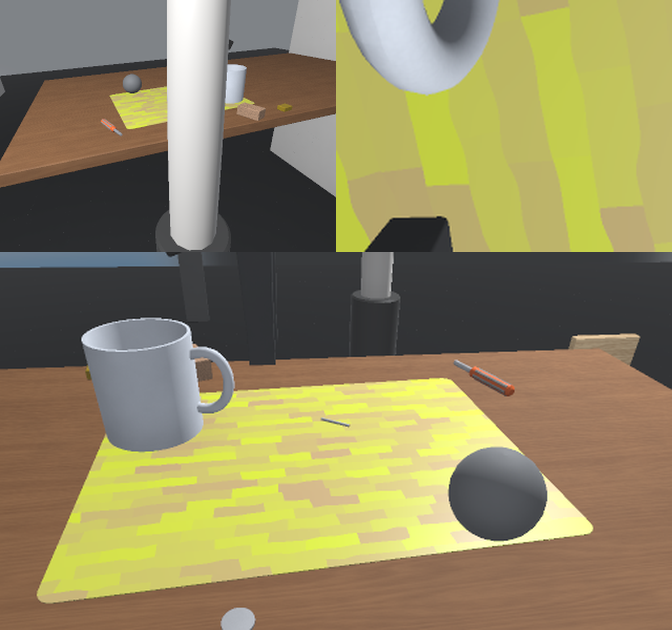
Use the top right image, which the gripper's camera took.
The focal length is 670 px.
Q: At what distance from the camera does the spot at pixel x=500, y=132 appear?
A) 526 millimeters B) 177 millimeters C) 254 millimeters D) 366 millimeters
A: B
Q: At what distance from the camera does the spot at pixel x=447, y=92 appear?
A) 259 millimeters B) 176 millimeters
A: B
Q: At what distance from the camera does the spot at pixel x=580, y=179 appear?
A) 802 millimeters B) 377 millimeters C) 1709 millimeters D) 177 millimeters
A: D
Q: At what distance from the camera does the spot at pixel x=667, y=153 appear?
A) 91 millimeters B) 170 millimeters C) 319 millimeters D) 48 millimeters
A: B
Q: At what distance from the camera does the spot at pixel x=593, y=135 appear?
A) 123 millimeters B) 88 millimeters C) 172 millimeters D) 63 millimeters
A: C
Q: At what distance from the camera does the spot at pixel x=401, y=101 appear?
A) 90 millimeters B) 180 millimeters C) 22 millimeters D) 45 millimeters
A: B
